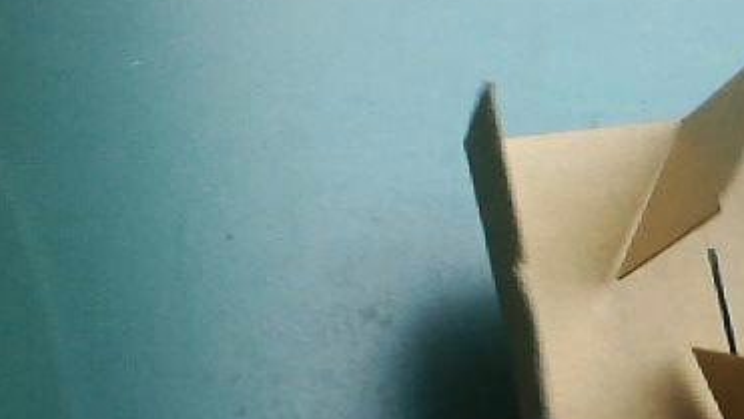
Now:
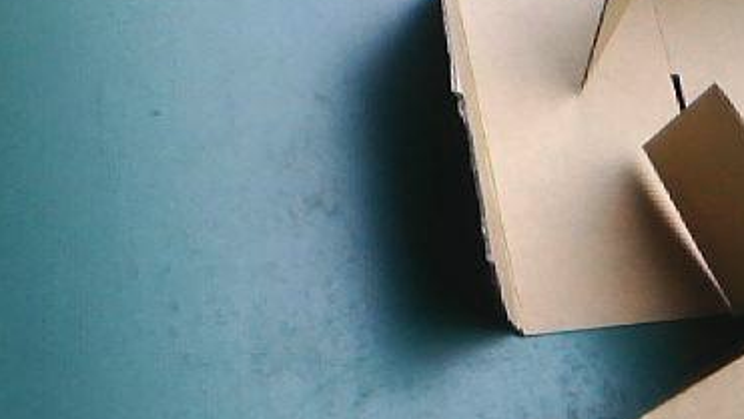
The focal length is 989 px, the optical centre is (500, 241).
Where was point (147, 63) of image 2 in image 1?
[223, 194]
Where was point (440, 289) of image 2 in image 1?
[485, 393]
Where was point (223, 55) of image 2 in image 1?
[290, 184]
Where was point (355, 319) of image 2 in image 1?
out of view
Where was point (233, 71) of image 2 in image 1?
[298, 198]
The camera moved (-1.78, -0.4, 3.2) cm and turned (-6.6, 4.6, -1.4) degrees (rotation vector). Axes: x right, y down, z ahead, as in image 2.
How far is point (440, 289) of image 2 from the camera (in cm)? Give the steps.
Match in image 1: (485, 393)
Lens distortion: small
With the camera's turn undone = (485, 393) rotated by (6.6, -4.6, 1.4) degrees = (404, 277)
Shift in x = 404 - 440 = -36 px
Pixels from centre = 404 - 500 = -96 px
Depth = (focal length · move right - pixels from centre · move ahead) / shift = (989 · (-1.78) - (-96) · 3.2) / (-36) = (-1760.42 - (-307.2)) / (-36) = -1453.22 / (-36) = 40.4 cm
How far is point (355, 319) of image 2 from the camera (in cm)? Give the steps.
Match in image 1: out of view, so can't triangulate
Depth ≈ 39.0 cm
